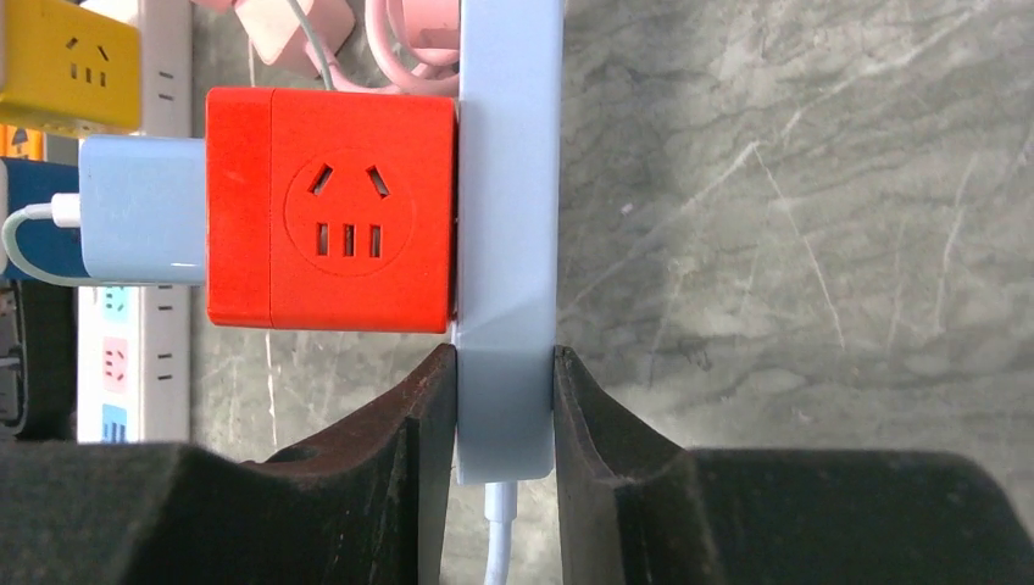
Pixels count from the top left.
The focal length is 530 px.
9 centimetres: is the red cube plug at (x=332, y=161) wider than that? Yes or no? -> No
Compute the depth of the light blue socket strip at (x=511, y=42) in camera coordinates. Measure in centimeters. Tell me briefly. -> Estimated at 12.9 centimetres.
